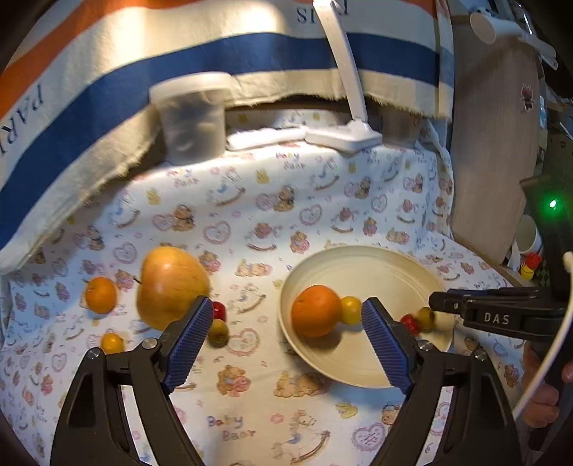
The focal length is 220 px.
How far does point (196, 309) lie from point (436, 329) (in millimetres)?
231

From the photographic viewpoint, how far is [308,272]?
26.6 cm

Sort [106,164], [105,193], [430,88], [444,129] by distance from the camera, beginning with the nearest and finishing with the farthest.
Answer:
[106,164]
[105,193]
[430,88]
[444,129]

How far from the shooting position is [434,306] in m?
0.168

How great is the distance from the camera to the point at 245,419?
134mm

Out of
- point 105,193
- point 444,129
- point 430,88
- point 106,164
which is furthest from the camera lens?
point 444,129

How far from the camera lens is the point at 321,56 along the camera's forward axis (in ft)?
0.888

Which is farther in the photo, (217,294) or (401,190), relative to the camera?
(401,190)

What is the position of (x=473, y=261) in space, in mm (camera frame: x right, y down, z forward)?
(353, 41, 298)

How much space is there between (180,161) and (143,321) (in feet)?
0.606

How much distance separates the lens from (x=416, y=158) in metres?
0.334

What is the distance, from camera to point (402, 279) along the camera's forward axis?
257mm

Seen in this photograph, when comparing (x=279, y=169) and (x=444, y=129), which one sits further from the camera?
(x=444, y=129)

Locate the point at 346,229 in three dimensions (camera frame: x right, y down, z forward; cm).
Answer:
(9.9, -1.7, 34.8)

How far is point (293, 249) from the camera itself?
322mm

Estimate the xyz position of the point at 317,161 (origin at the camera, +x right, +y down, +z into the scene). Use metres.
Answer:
(0.042, -0.102, 0.274)

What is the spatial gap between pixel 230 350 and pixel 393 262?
229 millimetres

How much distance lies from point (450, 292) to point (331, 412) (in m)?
0.148

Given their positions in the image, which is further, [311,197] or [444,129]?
[444,129]

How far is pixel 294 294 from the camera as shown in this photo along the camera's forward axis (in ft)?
0.789

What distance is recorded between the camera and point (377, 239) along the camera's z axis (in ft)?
1.168

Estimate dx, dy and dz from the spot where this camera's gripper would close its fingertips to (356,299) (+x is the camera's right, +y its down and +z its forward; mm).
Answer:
(69, 23, 68)

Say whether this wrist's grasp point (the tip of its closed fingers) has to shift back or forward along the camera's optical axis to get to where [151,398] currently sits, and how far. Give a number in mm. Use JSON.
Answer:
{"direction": "back", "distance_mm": 87}

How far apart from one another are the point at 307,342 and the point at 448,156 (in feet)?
1.429

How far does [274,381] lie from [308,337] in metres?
0.055

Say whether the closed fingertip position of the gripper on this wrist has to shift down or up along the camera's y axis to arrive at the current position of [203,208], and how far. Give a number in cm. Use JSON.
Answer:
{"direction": "up", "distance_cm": 7.2}

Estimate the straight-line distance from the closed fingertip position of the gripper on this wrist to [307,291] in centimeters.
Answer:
6.6
